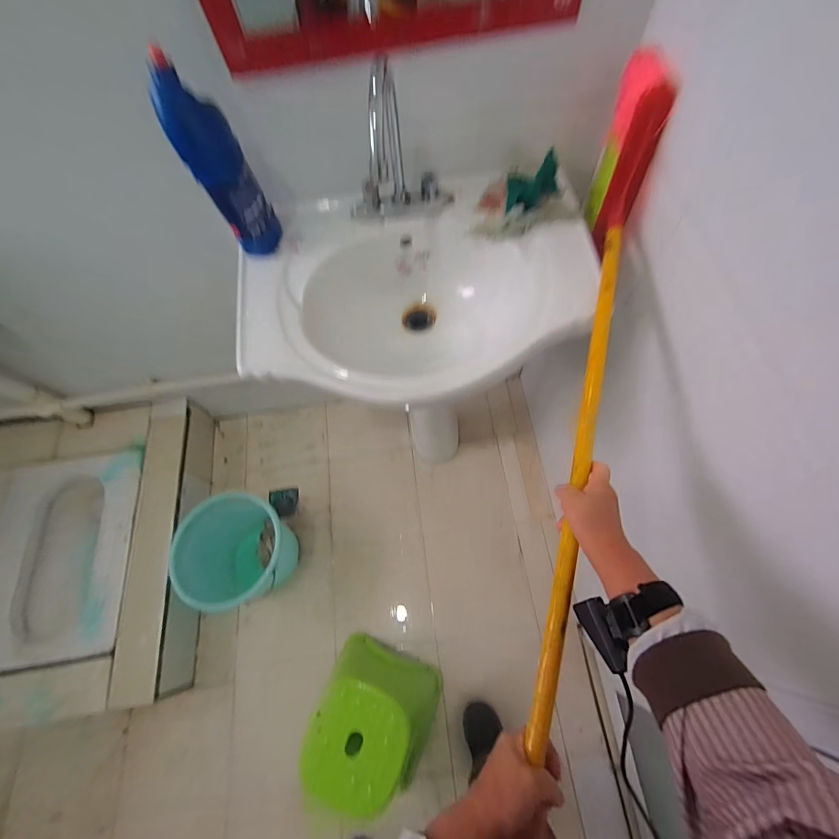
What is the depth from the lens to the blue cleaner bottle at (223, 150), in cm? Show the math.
Opposite edges: (148, 50), (278, 247)
Physical size across the view ≈ 34.7 cm
Size in the image = √((278 − 148)² + (247 − 50)²) = 236 px
Focal length ≈ 380 px
Depth = focal length × physical size ÷ size in the image = 380 × 34.7 ÷ 236 = 55.9 cm
